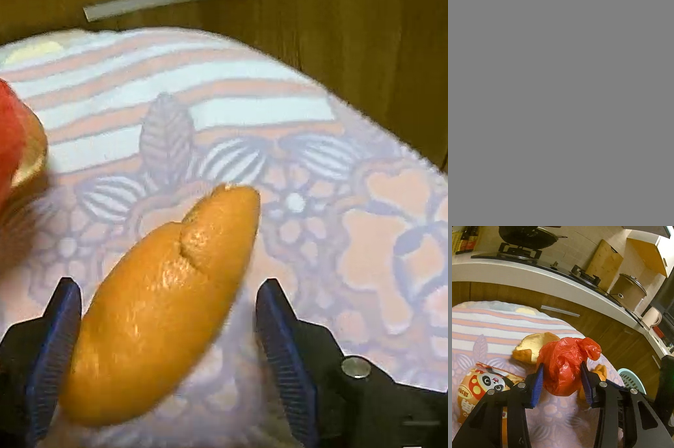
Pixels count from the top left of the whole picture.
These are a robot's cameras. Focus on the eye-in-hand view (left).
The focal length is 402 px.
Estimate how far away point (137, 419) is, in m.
0.118
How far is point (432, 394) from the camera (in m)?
0.067
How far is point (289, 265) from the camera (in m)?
0.141
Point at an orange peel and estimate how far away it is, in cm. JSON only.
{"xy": [167, 311], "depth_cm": 11.2}
